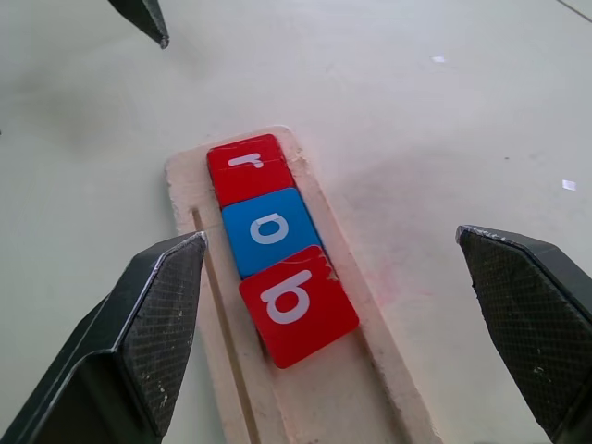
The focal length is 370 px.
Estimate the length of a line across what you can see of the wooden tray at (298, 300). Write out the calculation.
Real span ≈ 6.1 cm
Endpoints: (200, 327), (365, 283)
Apparent span = √((365 − 200)² + (327 − 283)²) = 171 px
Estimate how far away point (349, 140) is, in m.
0.17
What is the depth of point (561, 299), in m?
0.06
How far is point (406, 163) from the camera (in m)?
0.17
